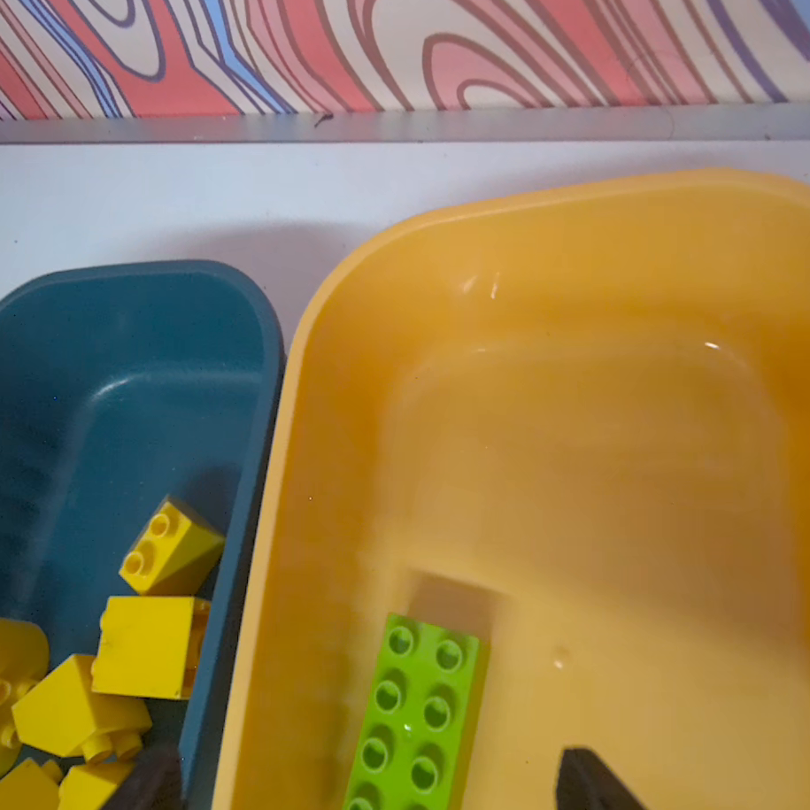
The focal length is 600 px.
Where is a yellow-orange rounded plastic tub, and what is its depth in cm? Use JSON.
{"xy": [620, 454], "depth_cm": 20.7}
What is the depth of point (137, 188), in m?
0.368
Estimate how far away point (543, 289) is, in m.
0.210
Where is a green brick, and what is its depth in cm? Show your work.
Position in the image: (420, 713)
Edge pixels: (360, 734), (467, 758)
Size in the image = √((467 − 360)² + (758 − 734)²) = 110 px
Real size ≈ 3.3 cm
Depth = focal length × real size / size in the image = 600 × 3.3 / 110 = 18.0 cm
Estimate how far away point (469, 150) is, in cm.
29.0
